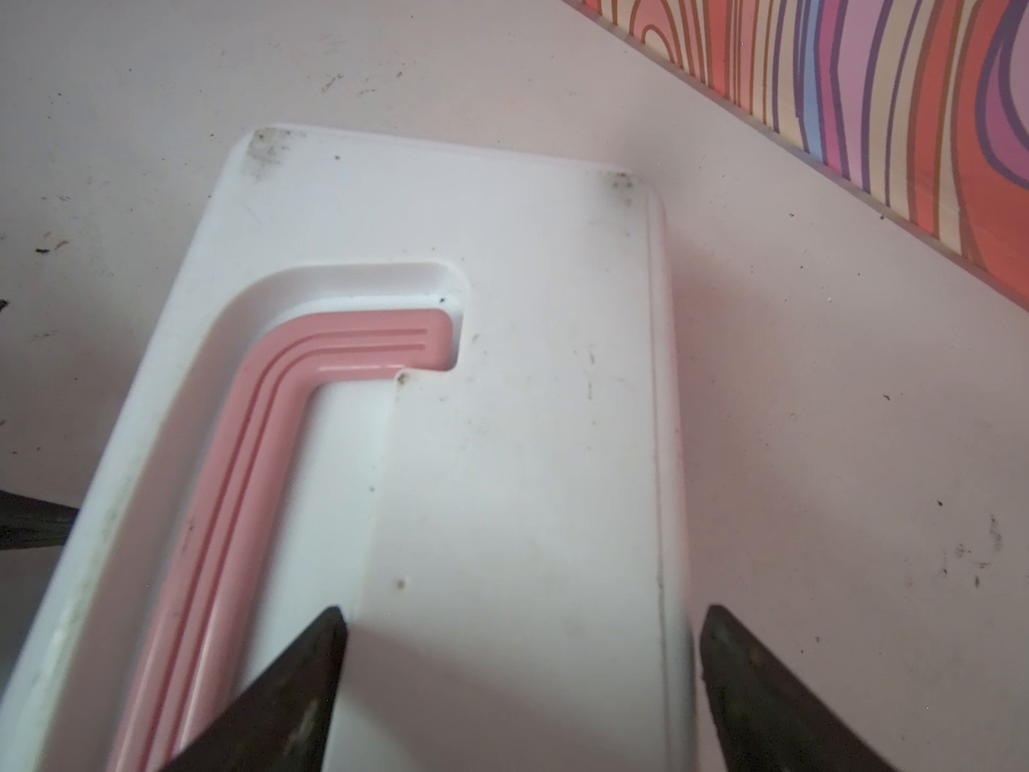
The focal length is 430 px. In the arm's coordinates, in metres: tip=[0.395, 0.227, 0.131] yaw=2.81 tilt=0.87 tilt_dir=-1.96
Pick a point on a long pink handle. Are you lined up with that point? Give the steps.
Long pink handle: at (321, 349)
Where the gripper would land if lowered straight down: (512, 631)
Offset right in the picture: about -0.052 m
Offset up in the picture: about 0.064 m
Picture right, in the arm's axes = (cos(yaw), sin(yaw)) = (cos(2.81), sin(2.81)) = (-0.946, 0.326)
Picture up, in the arm's axes = (-sin(yaw), cos(yaw)) = (-0.326, -0.946)
Move = offset right * picture right + offset up * picture up = -0.052 * (-0.946, 0.326) + 0.064 * (-0.326, -0.946) = (0.028, -0.077) m
Goal = tip + move = (0.395, 0.227) + (0.028, -0.077) = (0.423, 0.150) m
Distance to move = sqrt(0.028^2 + (-0.077)^2) = 0.082 m
Lined up (within 0.02 m)? 0.082 >= 0.02, so no
